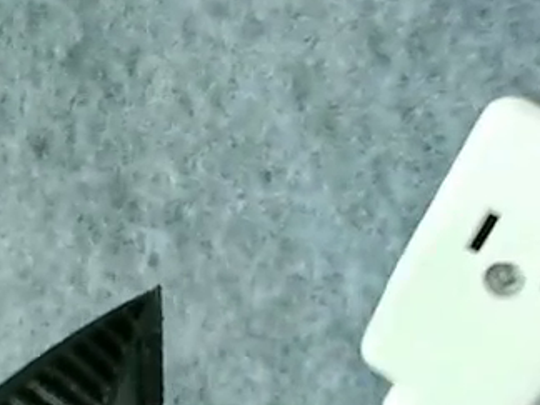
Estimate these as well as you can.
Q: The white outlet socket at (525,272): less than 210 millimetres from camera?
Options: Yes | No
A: Yes
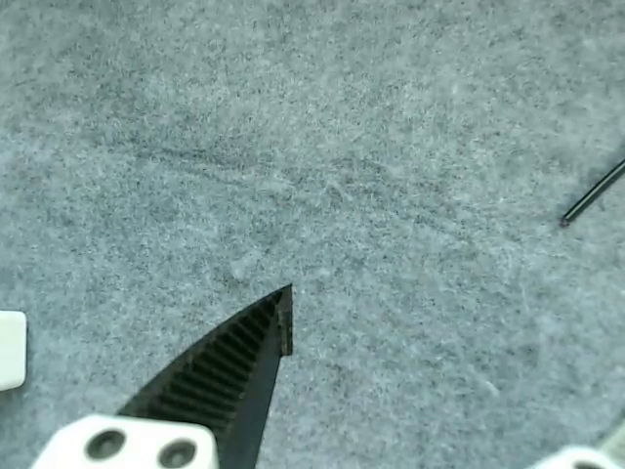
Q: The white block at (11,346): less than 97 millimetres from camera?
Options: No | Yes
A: No
